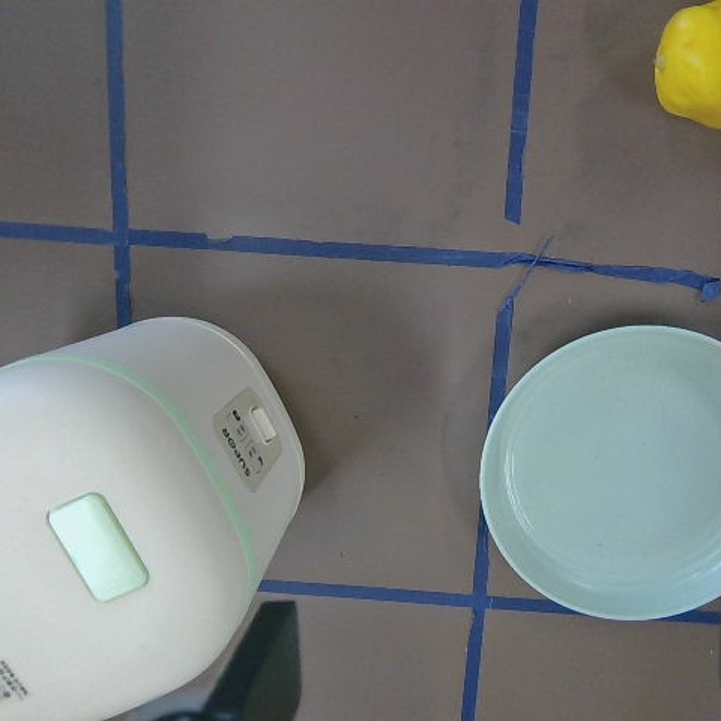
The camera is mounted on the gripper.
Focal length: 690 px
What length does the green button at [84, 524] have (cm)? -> 4.4
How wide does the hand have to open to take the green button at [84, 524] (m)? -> 0.026
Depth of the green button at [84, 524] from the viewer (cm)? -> 28.0
